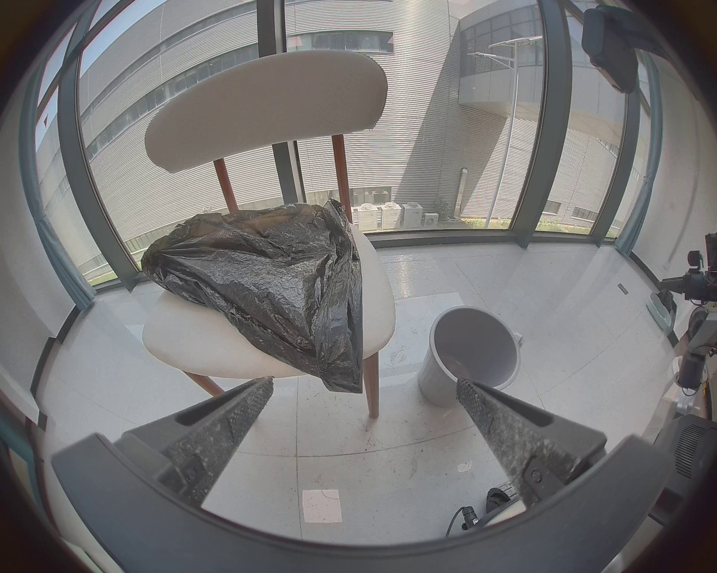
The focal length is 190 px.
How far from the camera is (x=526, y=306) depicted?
0.746 m

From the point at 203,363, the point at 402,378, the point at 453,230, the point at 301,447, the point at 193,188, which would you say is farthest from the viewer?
the point at 453,230

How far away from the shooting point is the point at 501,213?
42.35 inches

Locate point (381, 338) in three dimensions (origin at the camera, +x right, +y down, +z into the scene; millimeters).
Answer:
(27, 59, 218)

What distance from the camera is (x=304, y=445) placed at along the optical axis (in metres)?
0.438

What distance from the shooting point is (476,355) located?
0.505 metres

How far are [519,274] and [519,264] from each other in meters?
0.118

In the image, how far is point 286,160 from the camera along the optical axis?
68.9cm

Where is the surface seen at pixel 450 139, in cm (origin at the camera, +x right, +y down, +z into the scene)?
(47.7, -75.6, 78.5)

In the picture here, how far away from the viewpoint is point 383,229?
1.097m

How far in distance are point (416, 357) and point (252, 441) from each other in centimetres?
59.5

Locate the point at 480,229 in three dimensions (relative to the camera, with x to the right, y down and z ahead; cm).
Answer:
(82.6, -38.4, 114.6)

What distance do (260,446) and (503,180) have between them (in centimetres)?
171.2

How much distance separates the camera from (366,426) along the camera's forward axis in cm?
47.7

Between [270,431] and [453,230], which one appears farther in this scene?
[453,230]

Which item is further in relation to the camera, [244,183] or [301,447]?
[244,183]

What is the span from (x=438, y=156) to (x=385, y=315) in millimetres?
1011

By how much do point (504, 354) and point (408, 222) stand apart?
870 millimetres

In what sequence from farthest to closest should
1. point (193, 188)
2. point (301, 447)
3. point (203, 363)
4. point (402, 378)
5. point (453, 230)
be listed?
point (453, 230)
point (193, 188)
point (402, 378)
point (301, 447)
point (203, 363)

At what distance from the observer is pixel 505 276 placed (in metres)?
0.906

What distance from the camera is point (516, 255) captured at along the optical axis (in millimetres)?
1048

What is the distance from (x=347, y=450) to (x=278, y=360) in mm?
437
